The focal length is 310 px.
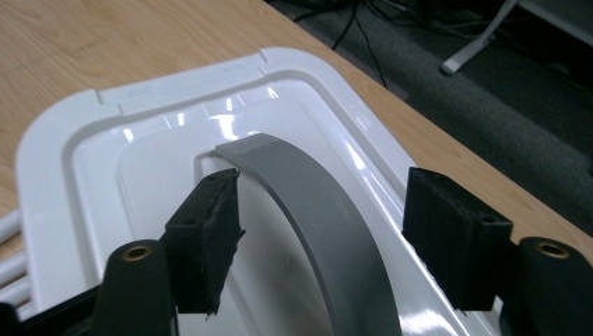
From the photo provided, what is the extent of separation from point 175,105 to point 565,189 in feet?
5.03

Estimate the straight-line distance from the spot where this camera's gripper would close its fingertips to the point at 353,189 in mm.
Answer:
185

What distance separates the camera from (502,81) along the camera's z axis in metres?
1.51

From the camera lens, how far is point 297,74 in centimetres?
34.3

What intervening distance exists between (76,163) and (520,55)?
6.859 feet

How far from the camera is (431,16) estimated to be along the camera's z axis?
1.61 meters

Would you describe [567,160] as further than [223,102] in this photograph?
Yes

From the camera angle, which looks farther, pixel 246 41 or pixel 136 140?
pixel 246 41

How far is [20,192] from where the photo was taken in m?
0.23

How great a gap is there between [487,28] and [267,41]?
160.6cm

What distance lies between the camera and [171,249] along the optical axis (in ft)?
0.22

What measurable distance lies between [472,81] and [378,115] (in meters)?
1.40

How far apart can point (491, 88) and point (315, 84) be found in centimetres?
149.4

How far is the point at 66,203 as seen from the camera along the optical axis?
0.23 metres

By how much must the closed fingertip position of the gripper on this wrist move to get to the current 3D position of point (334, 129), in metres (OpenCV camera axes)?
(0.032, -0.047, 0.209)

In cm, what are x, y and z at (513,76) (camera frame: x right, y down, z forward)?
(112.1, -47.2, 155.2)

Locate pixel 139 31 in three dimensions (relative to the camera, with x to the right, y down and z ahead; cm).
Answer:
(-18.8, -16.4, 36.2)

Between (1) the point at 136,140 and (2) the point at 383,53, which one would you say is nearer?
(1) the point at 136,140

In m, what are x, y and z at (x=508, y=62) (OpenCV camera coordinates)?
(1.133, -0.564, 1.610)

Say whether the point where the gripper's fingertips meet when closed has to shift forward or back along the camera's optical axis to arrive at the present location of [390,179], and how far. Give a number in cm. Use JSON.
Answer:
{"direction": "forward", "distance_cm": 18.0}

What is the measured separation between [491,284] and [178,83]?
0.31 metres

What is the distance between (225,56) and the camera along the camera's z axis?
36.6 cm

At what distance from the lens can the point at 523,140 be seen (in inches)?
52.23

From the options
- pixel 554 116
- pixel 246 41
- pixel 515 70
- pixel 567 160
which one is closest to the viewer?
pixel 246 41

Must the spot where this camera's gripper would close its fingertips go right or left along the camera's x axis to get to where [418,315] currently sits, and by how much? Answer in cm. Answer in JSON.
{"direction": "right", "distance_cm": 9.1}

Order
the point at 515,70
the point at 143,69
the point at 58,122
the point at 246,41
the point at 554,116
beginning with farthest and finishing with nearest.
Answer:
the point at 515,70, the point at 554,116, the point at 246,41, the point at 143,69, the point at 58,122

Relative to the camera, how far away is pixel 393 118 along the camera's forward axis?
36.0 centimetres
